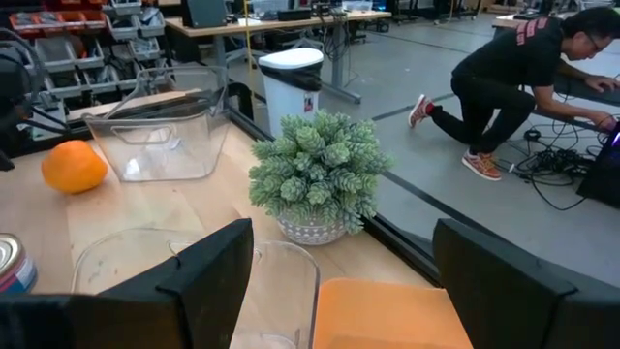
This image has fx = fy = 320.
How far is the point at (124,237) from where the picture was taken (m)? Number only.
0.24
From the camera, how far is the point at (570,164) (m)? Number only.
1.96
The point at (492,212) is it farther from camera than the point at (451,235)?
yes
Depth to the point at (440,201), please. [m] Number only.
1.77
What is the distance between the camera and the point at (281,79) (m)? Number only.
2.03
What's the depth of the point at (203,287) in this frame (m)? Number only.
0.07
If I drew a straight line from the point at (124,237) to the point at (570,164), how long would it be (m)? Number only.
2.47
